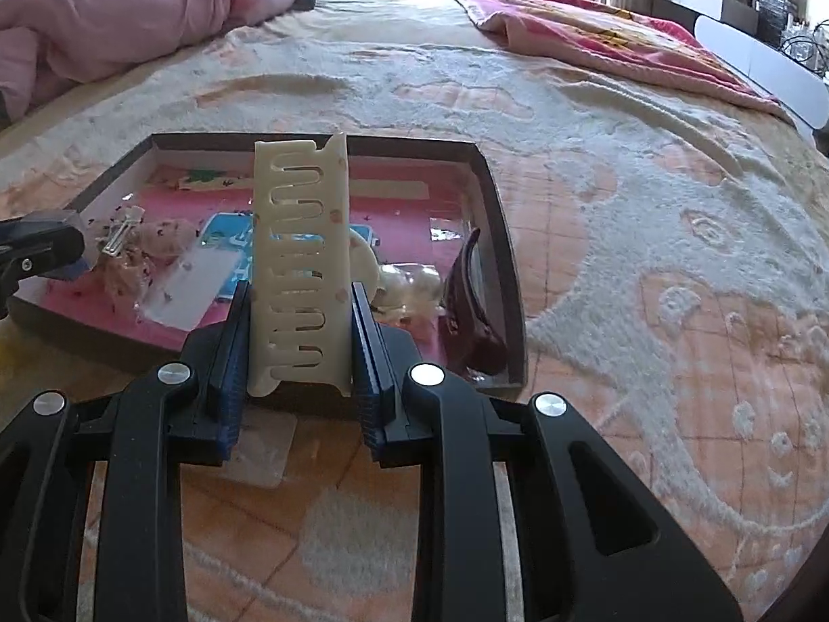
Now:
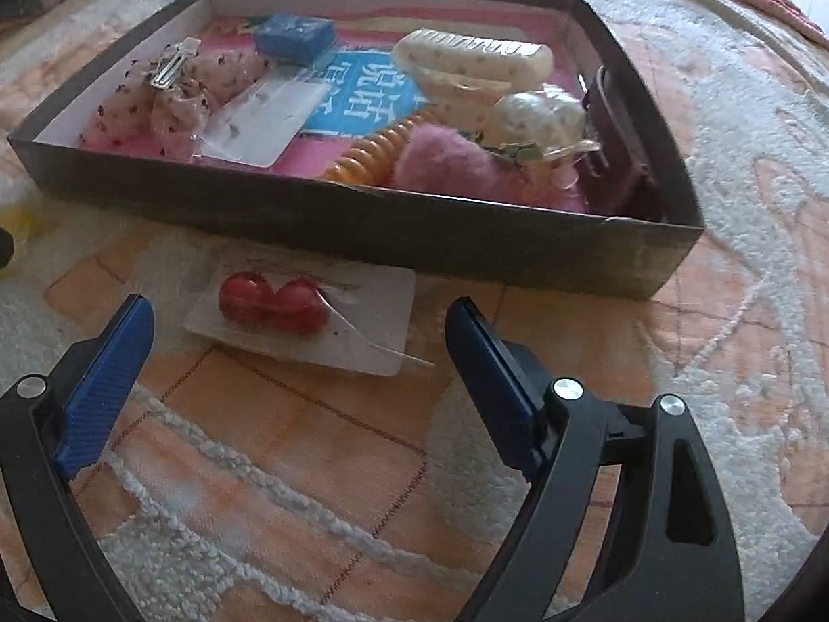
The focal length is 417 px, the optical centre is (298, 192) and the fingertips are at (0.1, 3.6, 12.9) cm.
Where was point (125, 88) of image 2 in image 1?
[83, 245]
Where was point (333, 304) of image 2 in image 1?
[237, 437]
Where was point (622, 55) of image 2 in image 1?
[498, 213]
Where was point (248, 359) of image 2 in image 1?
[183, 474]
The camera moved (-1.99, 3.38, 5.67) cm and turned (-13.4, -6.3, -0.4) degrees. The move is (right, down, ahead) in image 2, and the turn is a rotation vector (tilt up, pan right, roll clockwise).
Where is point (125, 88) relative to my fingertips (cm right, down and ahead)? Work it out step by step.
In image 1: (83, 245)
Lens distortion: too large to triangulate
Estimated depth ≈ 21.2 cm
Right of the camera ≈ -9.6 cm
Down from the camera ≈ -5.8 cm
From the fingertips = (right, down, depth) − fingertips = (-9.6, -5.8, 21.2) − (0.1, 3.6, 12.9) = (-9.7, -9.4, 8.3) cm
Would the fingertips close on that exact spot? no
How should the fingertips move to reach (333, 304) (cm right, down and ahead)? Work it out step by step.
In image 1: (237, 437)
Lens distortion: too large to triangulate
Estimated depth ≈ 12.3 cm
Right of the camera = (x − centre x) × depth / focal length = (333 − 298) × 12.3 / 417 = 1.0 cm
Down from the camera = (y − centre y) × depth / focal length = (304 − 192) × 12.3 / 417 = 3.3 cm
From the fingertips = (right, down, depth) − fingertips = (1.0, 3.3, 12.3) − (0.1, 3.6, 12.9) = (0.9, -0.3, -0.6) cm
Would the fingertips close on that exact spot? yes
